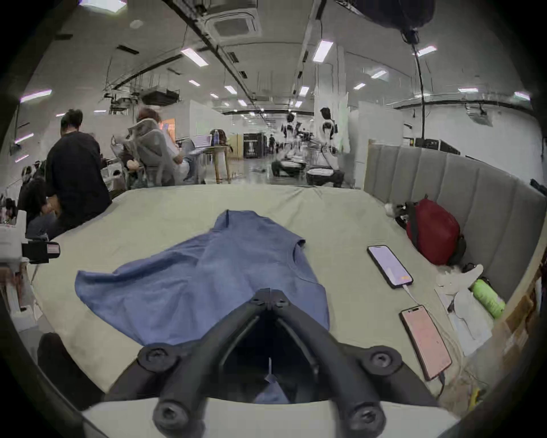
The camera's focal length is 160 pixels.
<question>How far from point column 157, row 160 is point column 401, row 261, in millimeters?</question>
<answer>1555</answer>
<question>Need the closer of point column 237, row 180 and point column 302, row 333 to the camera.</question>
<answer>point column 302, row 333</answer>
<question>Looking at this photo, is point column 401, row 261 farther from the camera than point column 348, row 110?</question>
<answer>No</answer>
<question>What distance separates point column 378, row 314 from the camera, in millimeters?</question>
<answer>231</answer>
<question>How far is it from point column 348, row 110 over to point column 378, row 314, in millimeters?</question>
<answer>3992</answer>
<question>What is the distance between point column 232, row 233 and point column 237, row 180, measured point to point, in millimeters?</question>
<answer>3099</answer>
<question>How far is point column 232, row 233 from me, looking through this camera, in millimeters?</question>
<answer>456</answer>
